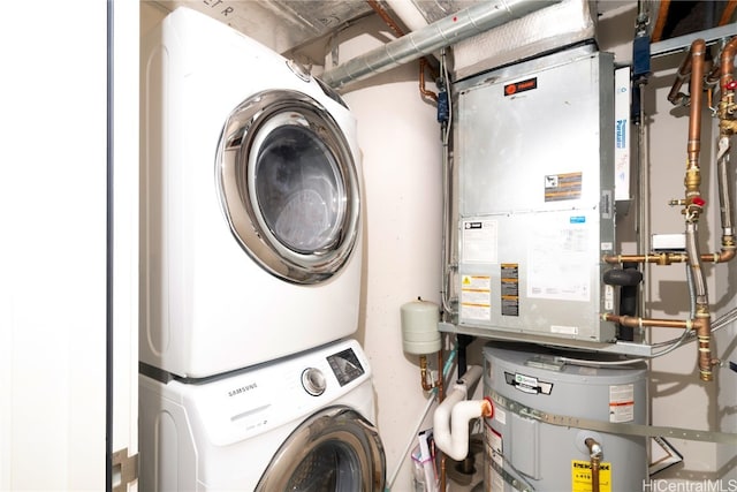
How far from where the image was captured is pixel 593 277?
104 centimetres

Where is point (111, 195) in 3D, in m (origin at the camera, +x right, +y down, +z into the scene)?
(-0.44, -0.09, 0.54)

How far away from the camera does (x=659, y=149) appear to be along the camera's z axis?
4.52ft

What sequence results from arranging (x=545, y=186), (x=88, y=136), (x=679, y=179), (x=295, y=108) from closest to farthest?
(x=88, y=136), (x=295, y=108), (x=545, y=186), (x=679, y=179)

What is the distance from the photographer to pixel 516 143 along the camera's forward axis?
3.86ft

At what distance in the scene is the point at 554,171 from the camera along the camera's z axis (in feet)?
3.63

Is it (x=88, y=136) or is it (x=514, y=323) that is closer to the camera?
(x=88, y=136)

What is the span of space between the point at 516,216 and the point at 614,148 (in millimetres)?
394

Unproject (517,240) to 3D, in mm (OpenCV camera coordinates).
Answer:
(557, -21, 1165)

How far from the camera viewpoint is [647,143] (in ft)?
4.57

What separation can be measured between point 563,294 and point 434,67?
4.05 ft

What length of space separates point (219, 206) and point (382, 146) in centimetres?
91

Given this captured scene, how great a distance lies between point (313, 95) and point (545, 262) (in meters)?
0.98

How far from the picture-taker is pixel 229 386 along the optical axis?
0.74 meters

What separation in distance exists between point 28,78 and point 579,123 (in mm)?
1382

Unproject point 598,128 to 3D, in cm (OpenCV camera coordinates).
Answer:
(76, -39, 104)

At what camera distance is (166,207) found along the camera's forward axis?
2.50 ft

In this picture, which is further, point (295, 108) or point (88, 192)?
point (295, 108)

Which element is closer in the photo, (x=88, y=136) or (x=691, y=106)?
(x=88, y=136)

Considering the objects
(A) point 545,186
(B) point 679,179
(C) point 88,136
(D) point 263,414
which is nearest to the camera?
(C) point 88,136

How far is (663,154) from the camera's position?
1.37m

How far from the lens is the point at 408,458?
137 centimetres

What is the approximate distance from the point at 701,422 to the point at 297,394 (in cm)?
168
